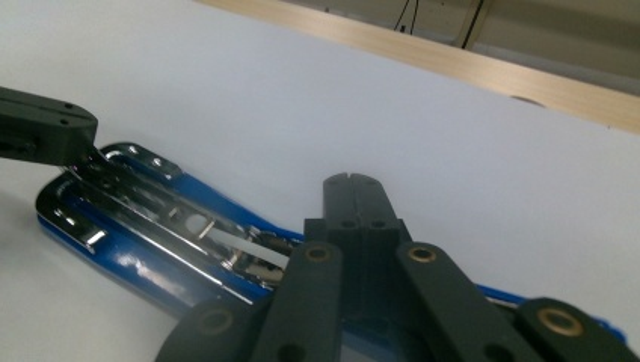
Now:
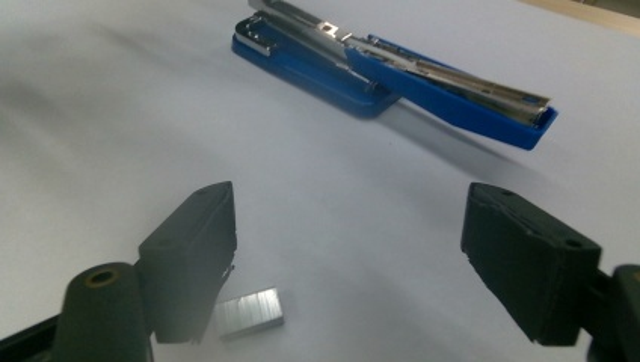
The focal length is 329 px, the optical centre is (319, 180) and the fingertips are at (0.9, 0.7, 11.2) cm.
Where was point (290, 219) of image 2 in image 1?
out of view
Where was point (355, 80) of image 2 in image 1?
[233, 298]
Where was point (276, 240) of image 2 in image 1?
out of view
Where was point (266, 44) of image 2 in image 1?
[86, 235]
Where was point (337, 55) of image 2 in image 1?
[200, 256]
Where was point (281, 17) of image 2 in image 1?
[104, 189]
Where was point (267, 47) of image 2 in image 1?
[89, 241]
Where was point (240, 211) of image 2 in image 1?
out of view
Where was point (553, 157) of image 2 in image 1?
out of view
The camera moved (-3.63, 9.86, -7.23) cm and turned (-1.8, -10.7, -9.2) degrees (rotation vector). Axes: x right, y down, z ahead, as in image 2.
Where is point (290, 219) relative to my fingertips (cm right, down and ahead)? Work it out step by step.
Match in image 1: out of view, so can't triangulate
Depth: about 15.6 cm
Right of the camera = (x - centre x) * depth / focal length = (290 - 319) * 15.6 / 329 = -1.4 cm
Down from the camera = (y - centre y) * depth / focal length = (219 - 180) * 15.6 / 329 = 1.8 cm
From the fingertips = (right, down, depth) - fingertips = (-1.4, 1.8, 15.6) - (0.9, 0.7, 11.2) = (-2.3, 1.1, 4.4) cm
Would the fingertips close on that exact spot? no
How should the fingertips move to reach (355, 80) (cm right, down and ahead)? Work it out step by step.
Match in image 1: (233, 298)
Lens distortion: small
With the camera's turn undone = (233, 298) rotated by (1.8, 10.7, 9.2) degrees = (281, 273)
Disparity in y = 273 - 80 = 193 px
Pixels from centre = 273 - 180 = 93 px
Depth = (focal length * move down - pixels from centre * move ahead) / disparity = (329 * 9.86 - 93 * (-7.23)) / 193 = (3243.94 - (-672.39)) / 193 = 3916.33 / 193 = 20.3 cm
Right of the camera = (x - centre x) * depth / focal length = (355 - 319) * 20.3 / 329 = 2.2 cm
Down from the camera = (y - centre y) * depth / focal length = (80 - 180) * 20.3 / 329 = -6.2 cm
From the fingertips = (right, down, depth) - fingertips = (2.2, -6.2, 20.3) - (0.9, 0.7, 11.2) = (1.3, -6.9, 9.1) cm
Would the fingertips close on that exact spot? no
